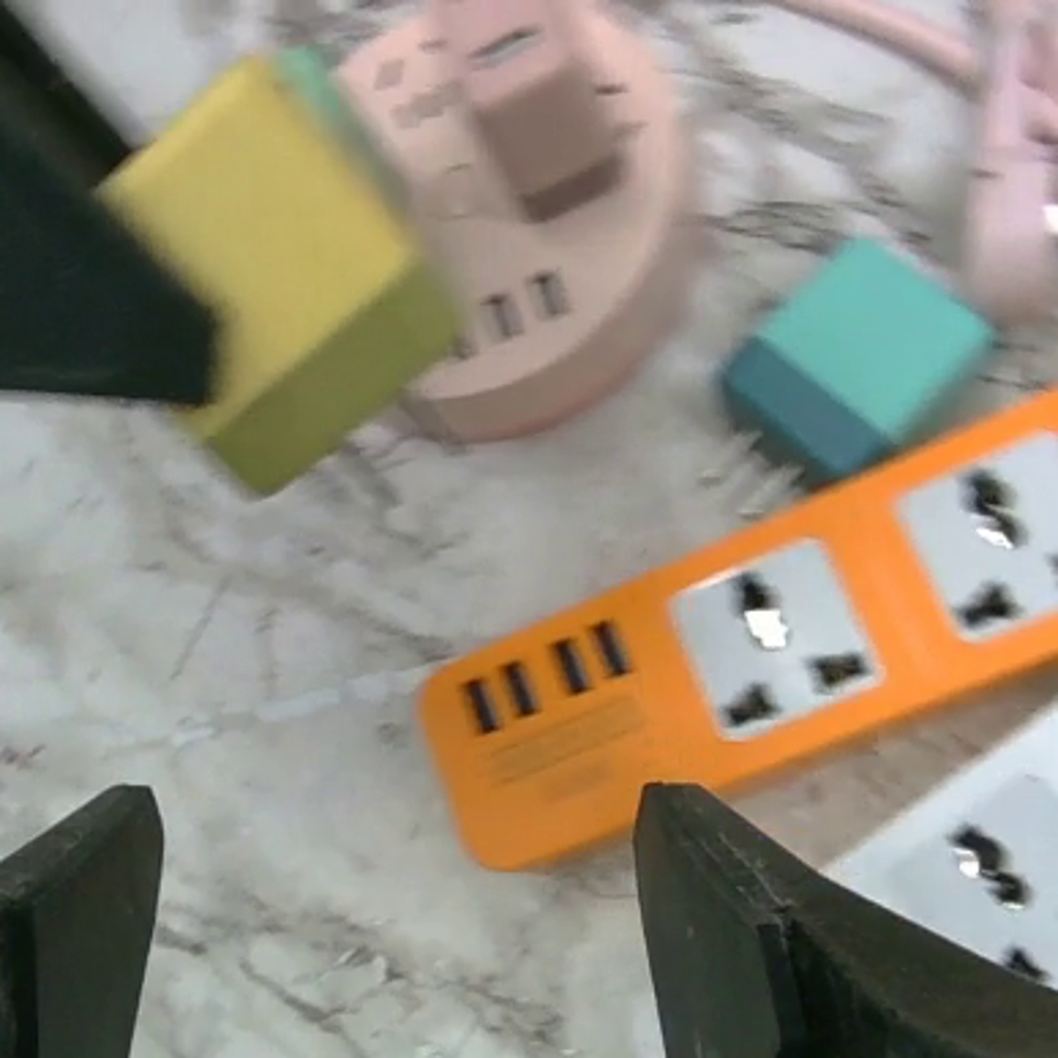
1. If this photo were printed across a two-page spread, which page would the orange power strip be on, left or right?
Right
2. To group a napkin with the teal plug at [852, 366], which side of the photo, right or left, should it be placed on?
Right
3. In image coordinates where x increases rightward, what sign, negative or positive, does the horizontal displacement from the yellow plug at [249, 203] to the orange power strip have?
Positive
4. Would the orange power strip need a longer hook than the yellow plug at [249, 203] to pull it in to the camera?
Yes
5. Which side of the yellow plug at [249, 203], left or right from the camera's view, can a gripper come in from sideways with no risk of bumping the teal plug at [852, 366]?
Left
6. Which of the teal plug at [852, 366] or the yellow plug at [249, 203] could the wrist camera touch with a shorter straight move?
The yellow plug
